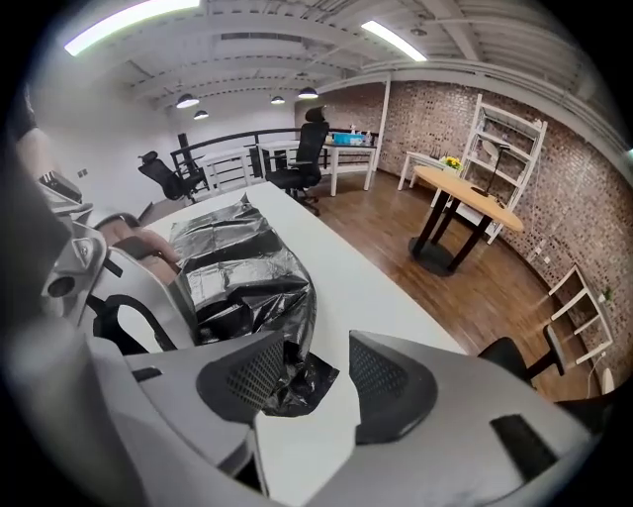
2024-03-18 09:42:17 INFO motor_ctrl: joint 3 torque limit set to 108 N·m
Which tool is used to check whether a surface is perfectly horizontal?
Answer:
A spirit level
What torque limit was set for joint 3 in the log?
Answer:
108 N·m
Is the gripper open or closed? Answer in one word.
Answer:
Open
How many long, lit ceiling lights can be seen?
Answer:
Two
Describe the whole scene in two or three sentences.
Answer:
A grey gripper is held over a white table with a crumpled, shiny black and silver plastic or foil sheet or bag on it. Behind it is a room with a wooden floor, a brick wall, black office chairs, white desks and a wooden-topped table beside a white ladder-style shelf. Part of a person's hand and arm shows at the left, and lights hang from the white ceiling.
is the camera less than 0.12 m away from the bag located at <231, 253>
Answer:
nope
